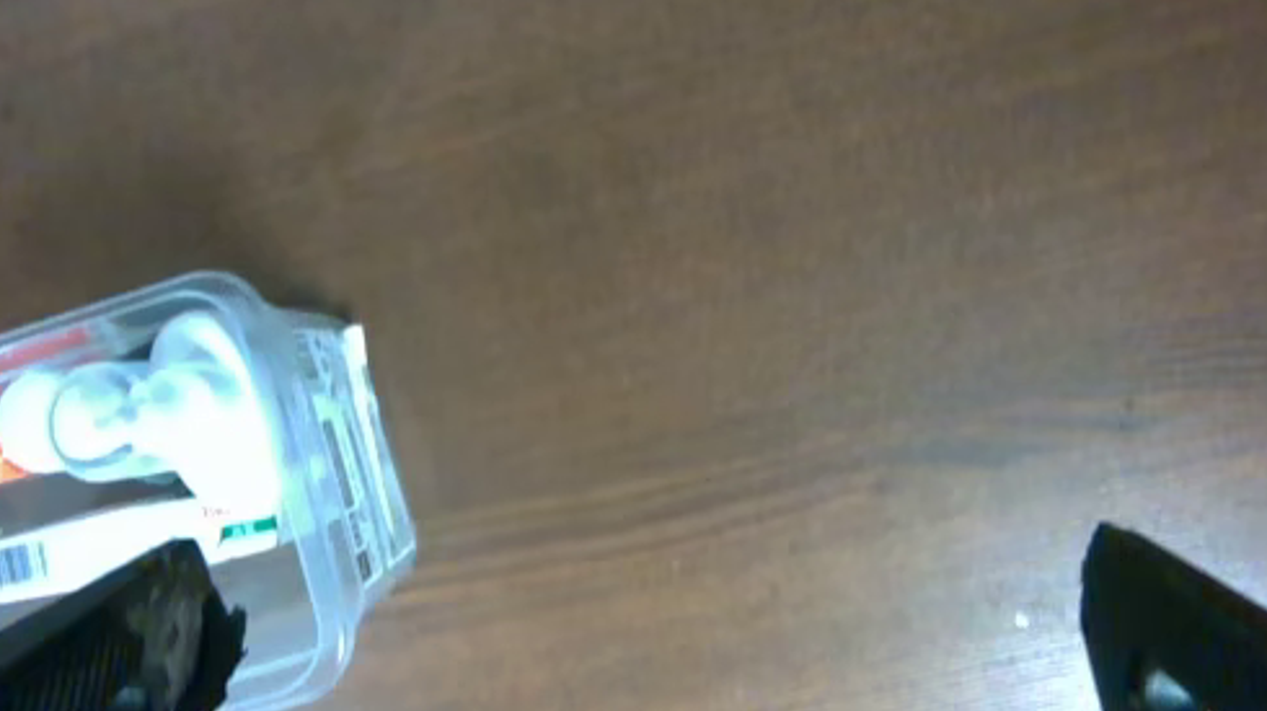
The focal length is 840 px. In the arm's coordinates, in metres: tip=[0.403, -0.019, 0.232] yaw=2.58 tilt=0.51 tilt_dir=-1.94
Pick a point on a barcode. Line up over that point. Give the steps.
Barcode: pixel (16, 564)
Going straight down, the gripper lands at: (683, 410)
Error right in the image: about -0.240 m
Error up in the image: about -0.056 m
Image right, in the arm's axes = (cos(yaw), sin(yaw)) = (cos(2.58), sin(2.58)) = (-0.846, 0.533)
Image up, in the arm's axes = (-sin(yaw), cos(yaw)) = (-0.533, -0.846)
Move = error right * image right + error up * image up = -0.240 * (-0.846, 0.533) + (-0.056) * (-0.533, -0.846) = (0.233, -0.081) m
Goal = tip + move = (0.403, -0.019) + (0.233, -0.081) = (0.636, -0.100) m
Distance to move = sqrt(0.233^2 + (-0.081)^2) = 0.247 m
Already lined up (within 0.02 m)? 0.247 >= 0.02, so no
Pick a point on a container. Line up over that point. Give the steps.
Container: pixel (350, 489)
Going straight down, the gripper lands at: (683, 410)
Error right in the image: about -0.107 m
Error up in the image: about -0.022 m
Image right, in the arm's axes = (cos(yaw), sin(yaw)) = (cos(2.58), sin(2.58)) = (-0.846, 0.533)
Image up, in the arm's axes = (-sin(yaw), cos(yaw)) = (-0.533, -0.846)
Move = error right * image right + error up * image up = -0.107 * (-0.846, 0.533) + (-0.022) * (-0.533, -0.846) = (0.102, -0.038) m
Goal = tip + move = (0.403, -0.019) + (0.102, -0.038) = (0.505, -0.057) m
Distance to move = sqrt(0.102^2 + (-0.038)^2) = 0.109 m
Already lined up (within 0.02 m)? 0.109 >= 0.02, so no
